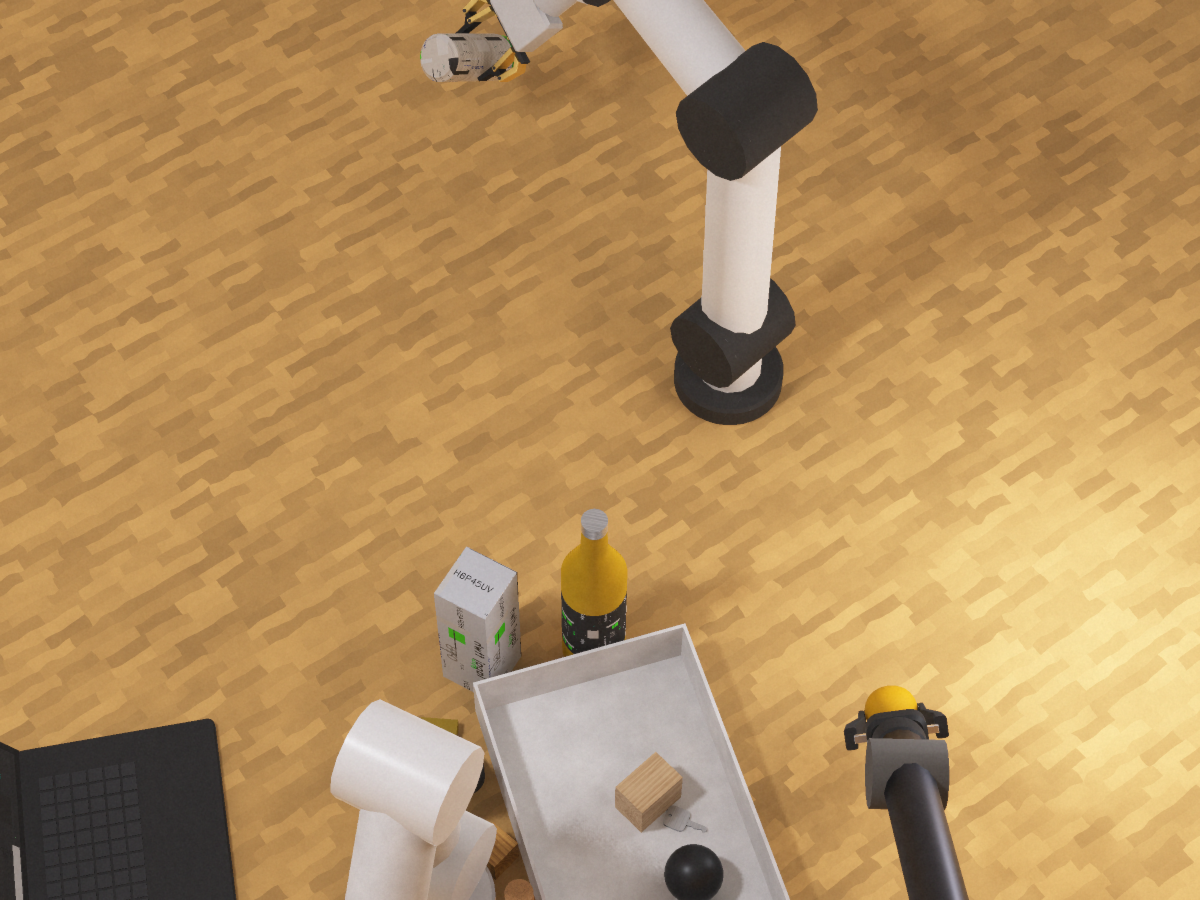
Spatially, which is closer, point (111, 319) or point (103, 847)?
point (103, 847)

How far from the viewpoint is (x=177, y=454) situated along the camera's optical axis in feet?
9.67

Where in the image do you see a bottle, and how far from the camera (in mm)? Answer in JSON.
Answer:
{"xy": [593, 589], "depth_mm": 2619}

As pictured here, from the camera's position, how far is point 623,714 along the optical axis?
275.5 centimetres

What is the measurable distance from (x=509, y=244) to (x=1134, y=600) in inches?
37.25

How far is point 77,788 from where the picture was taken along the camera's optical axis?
8.824 feet

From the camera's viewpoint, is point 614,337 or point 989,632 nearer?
point 989,632

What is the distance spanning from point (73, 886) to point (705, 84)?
1.14m

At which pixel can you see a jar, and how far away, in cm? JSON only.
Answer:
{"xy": [461, 56], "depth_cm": 291.7}

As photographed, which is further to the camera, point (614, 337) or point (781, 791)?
point (614, 337)

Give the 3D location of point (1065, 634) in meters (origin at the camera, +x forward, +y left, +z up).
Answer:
(2.818, -0.564, -0.224)

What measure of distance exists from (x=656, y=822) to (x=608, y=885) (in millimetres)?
95

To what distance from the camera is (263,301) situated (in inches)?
121.13

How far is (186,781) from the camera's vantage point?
2.70m

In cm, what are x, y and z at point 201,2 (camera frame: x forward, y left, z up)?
(336.0, 57.6, 64.7)

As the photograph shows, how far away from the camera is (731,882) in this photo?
2.64m

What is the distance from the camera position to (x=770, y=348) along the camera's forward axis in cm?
290.4

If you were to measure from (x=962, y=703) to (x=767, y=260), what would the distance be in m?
0.58

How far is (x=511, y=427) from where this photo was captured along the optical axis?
297.3 centimetres
